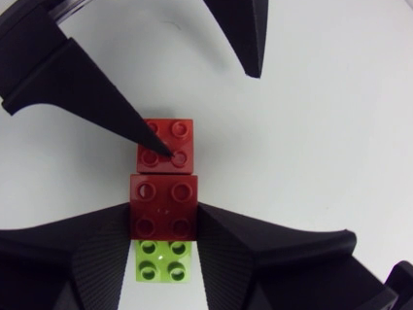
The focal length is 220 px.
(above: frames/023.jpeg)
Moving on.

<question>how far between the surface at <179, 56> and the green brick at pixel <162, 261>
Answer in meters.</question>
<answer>0.154</answer>
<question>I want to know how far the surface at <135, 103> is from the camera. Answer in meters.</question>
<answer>0.162</answer>
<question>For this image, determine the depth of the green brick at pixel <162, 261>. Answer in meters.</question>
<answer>0.114</answer>
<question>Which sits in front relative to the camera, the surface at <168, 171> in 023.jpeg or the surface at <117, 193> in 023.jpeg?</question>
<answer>surface at <168, 171> in 023.jpeg</answer>
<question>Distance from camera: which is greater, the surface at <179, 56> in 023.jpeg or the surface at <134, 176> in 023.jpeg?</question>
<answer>surface at <179, 56> in 023.jpeg</answer>
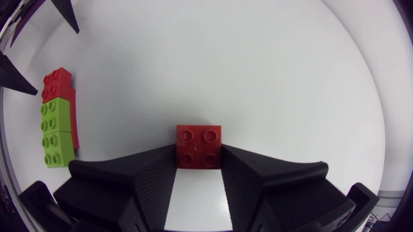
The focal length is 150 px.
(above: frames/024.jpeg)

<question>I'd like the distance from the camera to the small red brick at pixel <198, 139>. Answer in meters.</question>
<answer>0.102</answer>
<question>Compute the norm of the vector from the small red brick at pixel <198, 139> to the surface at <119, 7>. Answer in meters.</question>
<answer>0.198</answer>
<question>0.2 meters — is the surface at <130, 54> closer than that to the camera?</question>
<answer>yes</answer>
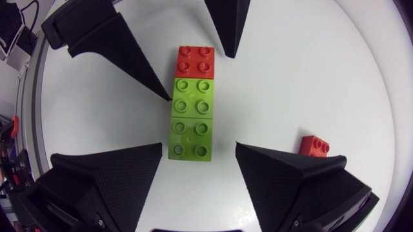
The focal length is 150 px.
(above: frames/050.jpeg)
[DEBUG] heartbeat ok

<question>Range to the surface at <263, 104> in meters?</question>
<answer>0.140</answer>
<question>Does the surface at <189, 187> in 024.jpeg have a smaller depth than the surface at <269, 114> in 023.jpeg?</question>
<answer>yes</answer>
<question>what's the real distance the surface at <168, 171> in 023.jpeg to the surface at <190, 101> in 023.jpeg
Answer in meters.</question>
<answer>0.068</answer>
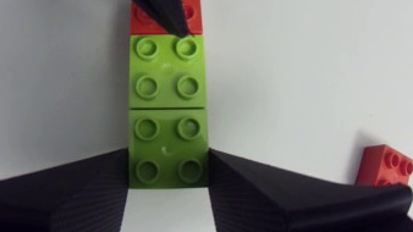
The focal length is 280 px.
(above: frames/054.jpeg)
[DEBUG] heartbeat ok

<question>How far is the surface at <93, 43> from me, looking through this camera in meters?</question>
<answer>0.134</answer>
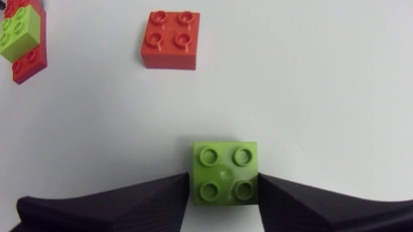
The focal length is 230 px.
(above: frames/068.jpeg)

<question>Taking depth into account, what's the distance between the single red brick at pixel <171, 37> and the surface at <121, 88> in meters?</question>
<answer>0.043</answer>
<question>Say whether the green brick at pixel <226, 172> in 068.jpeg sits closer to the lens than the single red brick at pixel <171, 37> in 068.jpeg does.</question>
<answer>yes</answer>
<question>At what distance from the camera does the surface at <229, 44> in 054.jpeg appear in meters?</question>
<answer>0.147</answer>
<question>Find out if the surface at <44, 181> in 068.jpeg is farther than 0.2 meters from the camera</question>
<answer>no</answer>
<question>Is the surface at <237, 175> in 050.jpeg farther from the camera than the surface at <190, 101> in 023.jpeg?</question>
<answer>no</answer>
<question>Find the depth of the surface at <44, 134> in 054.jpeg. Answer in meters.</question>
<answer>0.123</answer>
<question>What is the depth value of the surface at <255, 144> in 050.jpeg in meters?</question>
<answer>0.131</answer>
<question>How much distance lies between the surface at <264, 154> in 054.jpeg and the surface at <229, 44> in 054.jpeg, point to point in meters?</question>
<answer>0.061</answer>
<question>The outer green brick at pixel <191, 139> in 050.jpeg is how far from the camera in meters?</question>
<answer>0.109</answer>
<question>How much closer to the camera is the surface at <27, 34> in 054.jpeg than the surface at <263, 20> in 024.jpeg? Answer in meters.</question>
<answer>0.031</answer>
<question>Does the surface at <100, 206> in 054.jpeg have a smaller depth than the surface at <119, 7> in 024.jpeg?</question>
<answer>yes</answer>
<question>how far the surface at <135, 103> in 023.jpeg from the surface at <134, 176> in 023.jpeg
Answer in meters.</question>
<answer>0.081</answer>
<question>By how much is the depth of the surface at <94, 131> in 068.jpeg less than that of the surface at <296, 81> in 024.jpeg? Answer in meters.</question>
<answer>0.021</answer>
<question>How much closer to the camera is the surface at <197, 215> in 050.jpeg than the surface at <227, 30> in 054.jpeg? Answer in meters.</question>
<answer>0.035</answer>
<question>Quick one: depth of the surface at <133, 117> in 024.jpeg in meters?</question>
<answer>0.117</answer>
